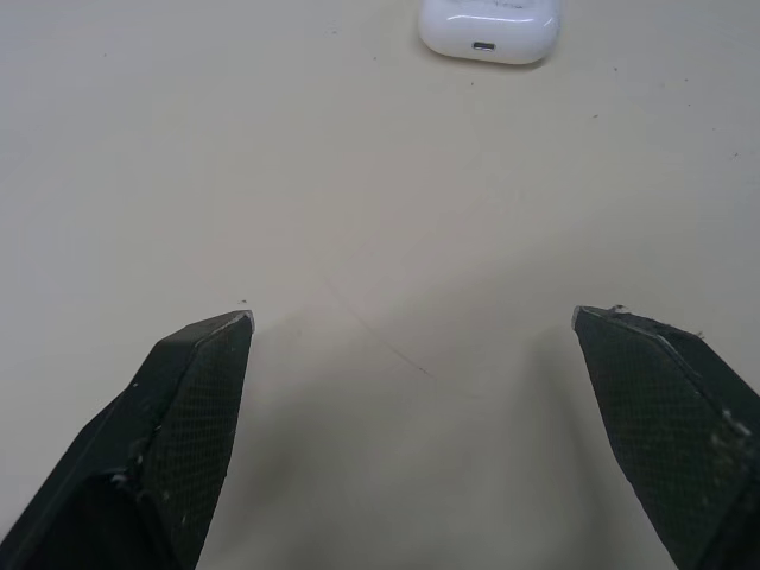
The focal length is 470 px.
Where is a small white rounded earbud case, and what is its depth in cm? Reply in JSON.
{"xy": [489, 30], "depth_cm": 15.1}
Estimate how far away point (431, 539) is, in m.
0.093
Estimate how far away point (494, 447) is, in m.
0.102
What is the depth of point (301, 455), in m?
0.100
